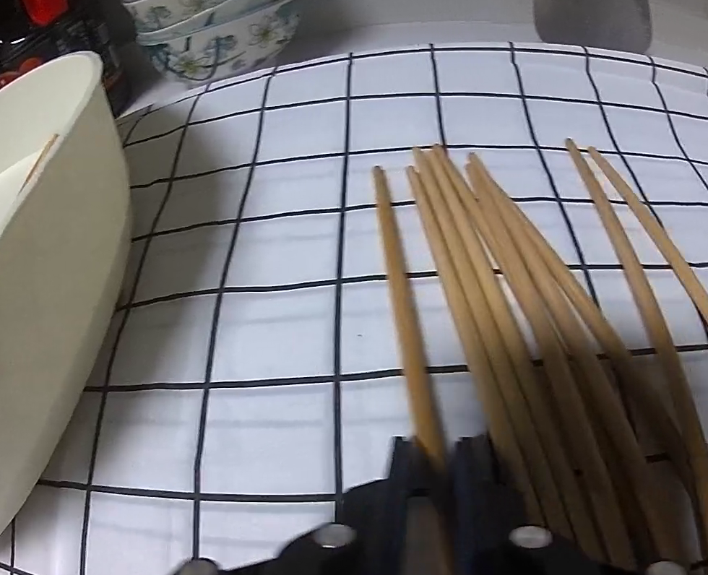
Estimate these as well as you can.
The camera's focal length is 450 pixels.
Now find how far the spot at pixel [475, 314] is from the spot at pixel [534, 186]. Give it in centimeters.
around 7.6 centimeters
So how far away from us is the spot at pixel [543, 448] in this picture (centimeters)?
around 11.3 centimeters
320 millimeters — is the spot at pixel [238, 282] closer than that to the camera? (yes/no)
yes
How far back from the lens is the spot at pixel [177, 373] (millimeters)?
around 149 millimeters
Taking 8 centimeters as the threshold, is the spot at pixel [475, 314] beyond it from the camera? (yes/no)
yes
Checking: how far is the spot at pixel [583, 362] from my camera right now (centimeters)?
around 12.7 centimeters
